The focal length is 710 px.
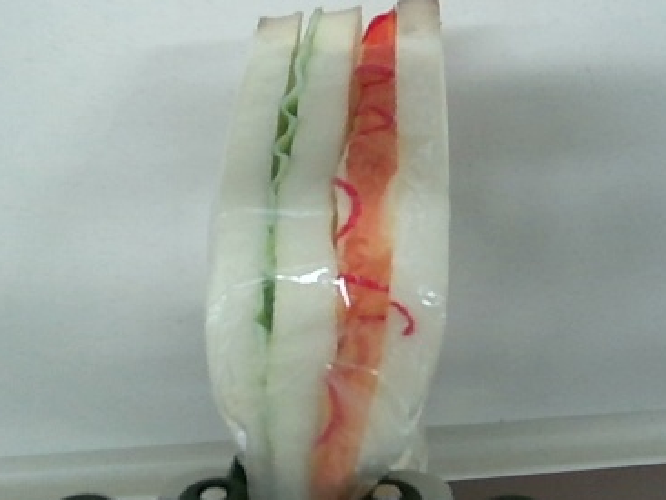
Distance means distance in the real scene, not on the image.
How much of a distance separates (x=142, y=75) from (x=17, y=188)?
62mm

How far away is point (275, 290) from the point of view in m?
0.134

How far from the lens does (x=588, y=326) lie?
27.2 cm

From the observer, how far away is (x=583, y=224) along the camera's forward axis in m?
0.256

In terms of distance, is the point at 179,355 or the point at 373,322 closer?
the point at 373,322

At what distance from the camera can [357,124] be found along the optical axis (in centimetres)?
15.7

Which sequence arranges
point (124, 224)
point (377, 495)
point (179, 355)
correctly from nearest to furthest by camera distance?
point (377, 495), point (124, 224), point (179, 355)

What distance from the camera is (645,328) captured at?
0.892 feet

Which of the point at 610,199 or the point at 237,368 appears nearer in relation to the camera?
the point at 237,368

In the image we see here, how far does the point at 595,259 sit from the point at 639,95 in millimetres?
62

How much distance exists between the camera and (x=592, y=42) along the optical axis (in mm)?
231

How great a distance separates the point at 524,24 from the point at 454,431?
0.535 ft

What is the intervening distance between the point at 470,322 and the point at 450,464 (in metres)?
0.064

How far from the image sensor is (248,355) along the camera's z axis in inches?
5.13

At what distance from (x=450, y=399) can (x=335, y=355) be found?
0.168 meters

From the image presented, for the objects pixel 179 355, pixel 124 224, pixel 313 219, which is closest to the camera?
pixel 313 219

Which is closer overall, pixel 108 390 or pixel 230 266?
pixel 230 266

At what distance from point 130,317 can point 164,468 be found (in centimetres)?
6.9

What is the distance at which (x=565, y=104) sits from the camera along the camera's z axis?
239mm

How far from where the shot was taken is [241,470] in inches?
5.13

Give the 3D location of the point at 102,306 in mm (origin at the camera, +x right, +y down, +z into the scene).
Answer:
(-86, 21, 273)

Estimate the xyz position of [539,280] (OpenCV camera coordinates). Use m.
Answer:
(0.079, 0.012, 0.265)

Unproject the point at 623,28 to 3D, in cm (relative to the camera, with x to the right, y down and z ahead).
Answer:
(9.8, -7.5, 22.9)
